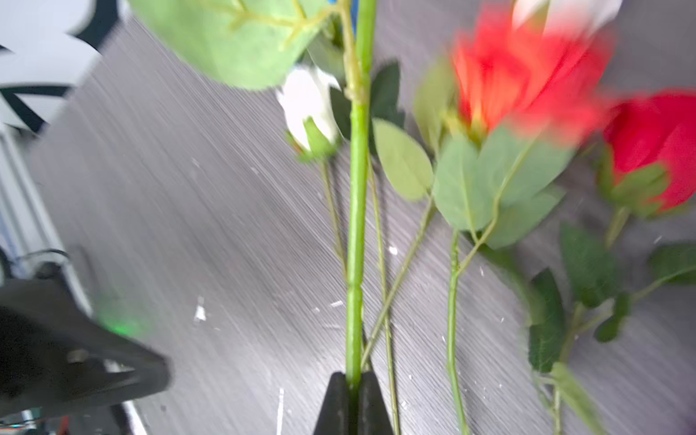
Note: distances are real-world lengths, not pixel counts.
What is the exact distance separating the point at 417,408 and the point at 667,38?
0.28 m

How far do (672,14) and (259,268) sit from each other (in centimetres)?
33.2

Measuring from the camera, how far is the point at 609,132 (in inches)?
6.48

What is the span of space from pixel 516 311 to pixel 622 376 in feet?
0.20

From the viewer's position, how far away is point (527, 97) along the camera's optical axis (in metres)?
0.16

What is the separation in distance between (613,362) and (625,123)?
12.8cm

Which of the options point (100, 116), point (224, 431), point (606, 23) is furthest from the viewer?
point (100, 116)

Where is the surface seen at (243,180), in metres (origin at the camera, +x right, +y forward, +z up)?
(-0.096, 0.279, 0.032)

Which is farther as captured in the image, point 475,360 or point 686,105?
point 475,360

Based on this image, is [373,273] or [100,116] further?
[100,116]

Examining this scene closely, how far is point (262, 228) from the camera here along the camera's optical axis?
0.871 feet

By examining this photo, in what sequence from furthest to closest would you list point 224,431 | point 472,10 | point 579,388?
point 224,431
point 472,10
point 579,388

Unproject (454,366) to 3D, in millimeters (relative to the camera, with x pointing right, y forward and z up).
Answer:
(71, 201, -93)

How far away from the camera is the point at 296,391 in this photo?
9.28 inches

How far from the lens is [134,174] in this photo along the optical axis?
32.6 centimetres

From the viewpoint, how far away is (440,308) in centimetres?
21.0

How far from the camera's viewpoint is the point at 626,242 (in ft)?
0.59

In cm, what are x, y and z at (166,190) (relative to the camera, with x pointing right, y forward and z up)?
(-18.1, 30.8, 2.5)

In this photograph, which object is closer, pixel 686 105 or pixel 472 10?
pixel 686 105

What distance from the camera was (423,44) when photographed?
240mm

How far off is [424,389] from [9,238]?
504 millimetres

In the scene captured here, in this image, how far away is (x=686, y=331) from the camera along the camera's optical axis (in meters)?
0.17

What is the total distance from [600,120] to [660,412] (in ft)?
0.51
